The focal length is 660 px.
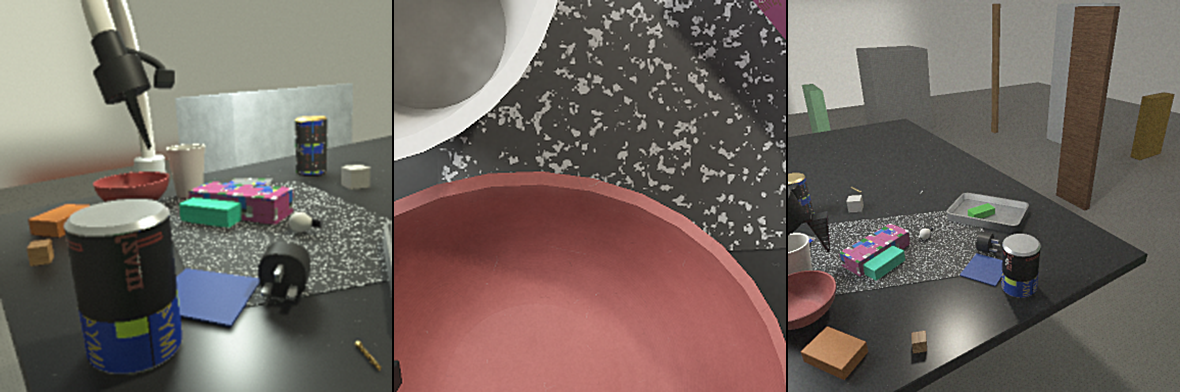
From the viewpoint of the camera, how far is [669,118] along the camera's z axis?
7.98 inches

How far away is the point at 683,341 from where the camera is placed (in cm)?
19.5

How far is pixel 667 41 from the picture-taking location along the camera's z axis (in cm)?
20.1

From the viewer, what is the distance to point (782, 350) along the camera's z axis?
160mm

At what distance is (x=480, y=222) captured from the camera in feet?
0.592

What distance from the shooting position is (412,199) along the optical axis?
0.497ft
